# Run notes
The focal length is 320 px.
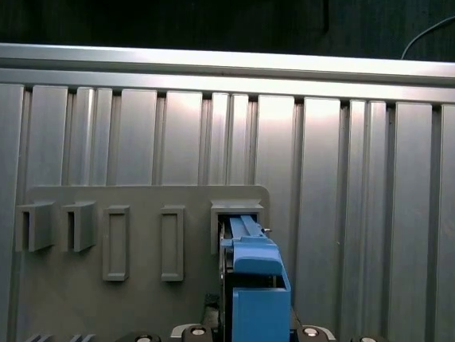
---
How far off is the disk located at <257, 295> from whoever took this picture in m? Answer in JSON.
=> {"value_m": 0.104}
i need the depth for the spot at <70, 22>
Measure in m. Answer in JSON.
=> {"value_m": 1.130}
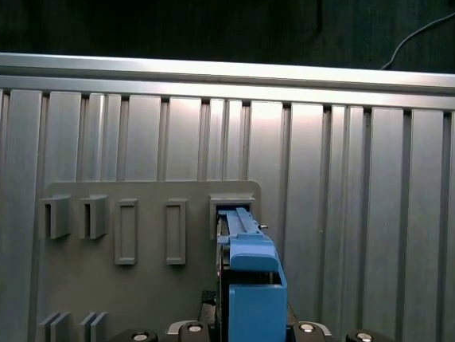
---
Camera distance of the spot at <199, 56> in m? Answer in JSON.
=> {"value_m": 1.146}
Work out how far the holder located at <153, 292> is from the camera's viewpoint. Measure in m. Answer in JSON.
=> {"value_m": 0.299}
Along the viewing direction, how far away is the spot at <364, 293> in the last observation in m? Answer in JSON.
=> {"value_m": 0.306}
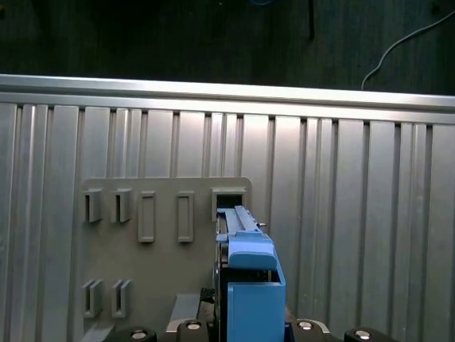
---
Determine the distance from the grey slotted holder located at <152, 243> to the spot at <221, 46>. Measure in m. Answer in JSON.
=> {"value_m": 1.030}
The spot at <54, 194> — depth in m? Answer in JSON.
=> {"value_m": 0.389}
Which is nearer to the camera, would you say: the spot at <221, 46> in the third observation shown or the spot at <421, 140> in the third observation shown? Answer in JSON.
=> {"value": "spot at <421, 140> in the third observation shown"}
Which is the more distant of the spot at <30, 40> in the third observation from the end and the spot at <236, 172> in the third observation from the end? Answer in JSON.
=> {"value": "spot at <30, 40> in the third observation from the end"}
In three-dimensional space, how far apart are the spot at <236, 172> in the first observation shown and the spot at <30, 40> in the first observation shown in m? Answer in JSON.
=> {"value_m": 1.227}
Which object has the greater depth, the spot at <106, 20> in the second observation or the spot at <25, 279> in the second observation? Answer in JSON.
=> {"value": "spot at <106, 20> in the second observation"}
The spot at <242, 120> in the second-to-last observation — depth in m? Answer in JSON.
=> {"value_m": 0.310}
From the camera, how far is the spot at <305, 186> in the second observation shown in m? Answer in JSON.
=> {"value_m": 0.308}
